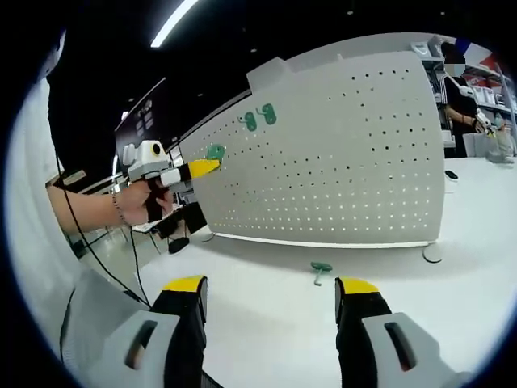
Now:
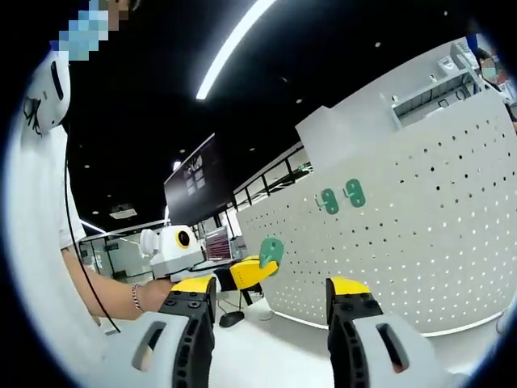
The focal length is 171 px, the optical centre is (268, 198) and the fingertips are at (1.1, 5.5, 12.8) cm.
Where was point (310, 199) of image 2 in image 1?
[236, 121]
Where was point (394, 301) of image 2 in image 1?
[320, 215]
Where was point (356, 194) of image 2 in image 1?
[270, 115]
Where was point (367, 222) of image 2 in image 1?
[278, 136]
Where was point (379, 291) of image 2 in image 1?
[305, 205]
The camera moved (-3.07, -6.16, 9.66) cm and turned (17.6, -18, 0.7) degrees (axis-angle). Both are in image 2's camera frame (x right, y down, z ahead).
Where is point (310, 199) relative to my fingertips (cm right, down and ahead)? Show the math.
Match in image 1: (236, 121)
Lens distortion: too large to triangulate
Depth by eye ≈ 31.6 cm
Right of the camera ≈ 7.9 cm
Down from the camera ≈ 0.1 cm
Offset = (right, down, depth) - fingertips = (7.9, 0.1, 31.6) - (1.1, 5.5, 12.8) = (6.8, -5.4, 18.8) cm
Between the fingers? no
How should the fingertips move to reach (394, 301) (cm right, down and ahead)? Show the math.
Match in image 1: (320, 215)
Lens distortion: too large to triangulate
Depth by eye ≈ 19.7 cm
Right of the camera ≈ 22.1 cm
Down from the camera ≈ 18.1 cm
Offset = (right, down, depth) - fingertips = (22.1, 18.1, 19.7) - (1.1, 5.5, 12.8) = (21.0, 12.6, 6.9) cm
Between the fingers? no
